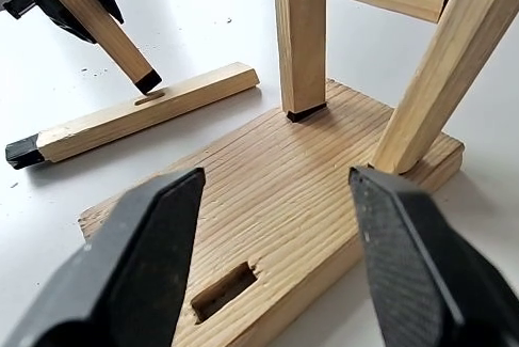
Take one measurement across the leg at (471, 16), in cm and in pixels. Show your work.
Actual size ≈ 2.9 cm
Opposite edges: (448, 2), (502, 35)
Size in the image = √((502 − 448)² + (35 − 2)²) = 63 px
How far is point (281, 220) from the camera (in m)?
0.189
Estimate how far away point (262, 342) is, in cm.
16.2
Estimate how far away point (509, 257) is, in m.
0.186
